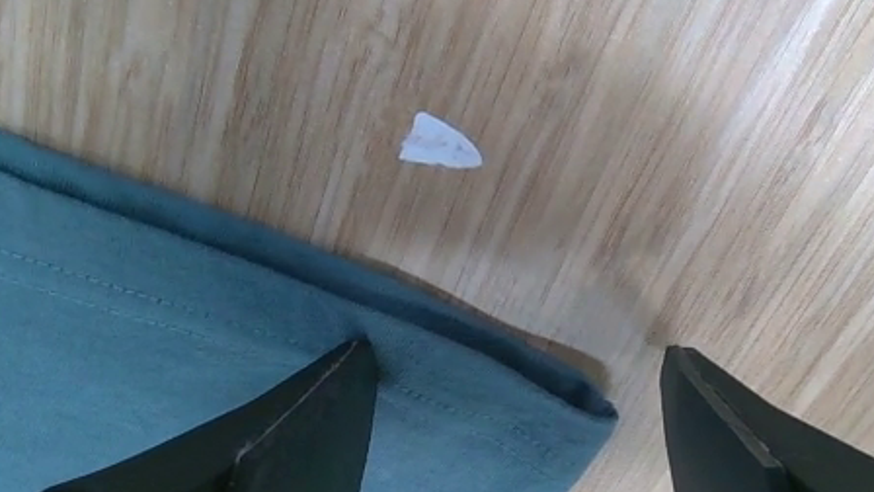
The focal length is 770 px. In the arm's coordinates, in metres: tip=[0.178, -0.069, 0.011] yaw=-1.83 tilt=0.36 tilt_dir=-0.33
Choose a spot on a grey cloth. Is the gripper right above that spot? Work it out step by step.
Grey cloth: pixel (88, 313)
Going straight down, the gripper lands at: (513, 355)
Offset right in the image ≈ -0.080 m
Offset up in the image ≈ 0.012 m
Image right, in the arm's axes = (cos(yaw), sin(yaw)) = (cos(-1.83), sin(-1.83)) = (-0.256, -0.967)
Image up, in the arm's axes = (-sin(yaw), cos(yaw)) = (0.967, -0.256)
Move = offset right × image right + offset up × image up = -0.080 × (-0.256, -0.967) + 0.012 × (0.967, -0.256) = (0.032, 0.074) m
Target = tip + move = (0.178, -0.069) + (0.032, 0.074) = (0.210, 0.005) m
Distance to move = √(0.032² + 0.074²) = 0.081 m
Lined up (within 0.02 m)? 0.081 ≥ 0.02, so no
